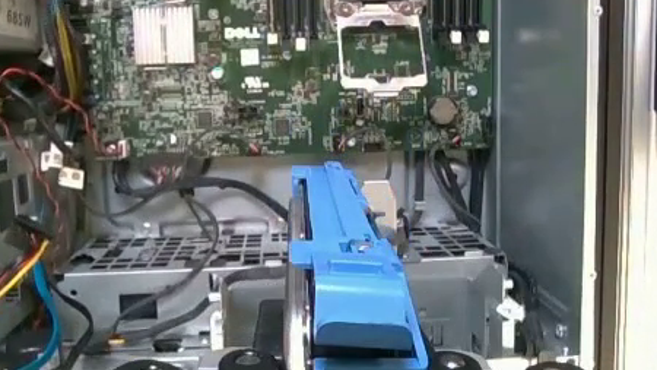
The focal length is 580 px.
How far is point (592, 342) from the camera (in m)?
0.306
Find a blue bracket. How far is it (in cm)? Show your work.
Pixel: (368, 345)
Edges: (313, 322), (415, 312)
Apparent size = √((415 - 313)² + (322 - 312)²) = 102 px
Actual size ≈ 1.9 cm
Depth = focal length · actual size / apparent size = 580 · 1.9 / 102 = 10.8 cm
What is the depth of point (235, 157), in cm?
44.4
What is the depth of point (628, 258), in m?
0.483
